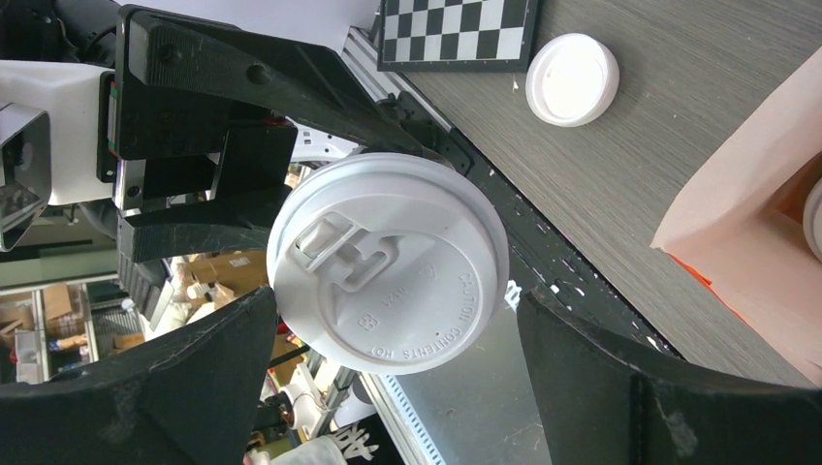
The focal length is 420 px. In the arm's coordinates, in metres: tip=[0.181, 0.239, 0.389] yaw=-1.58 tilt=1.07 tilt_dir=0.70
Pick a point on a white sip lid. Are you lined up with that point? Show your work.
White sip lid: pixel (389, 241)
Going straight down, the gripper lands at: (397, 288)
Offset right in the image: about 0.004 m
Offset up in the image: about 0.018 m
Image right, in the arm's axes = (cos(yaw), sin(yaw)) = (cos(-1.58), sin(-1.58)) = (-0.009, -1.000)
Image up, in the arm's axes = (-sin(yaw), cos(yaw)) = (1.000, -0.009)
Move = offset right * image right + offset up * image up = 0.004 * (-0.009, -1.000) + 0.018 * (1.000, -0.009) = (0.018, -0.004) m
New position = tip + move = (0.181, 0.239) + (0.018, -0.004) = (0.199, 0.235) m
Length of the move = sqrt(0.018^2 + (-0.004)^2) = 0.018 m
Lined up (within 0.02 m)? 0.018 < 0.02, so yes
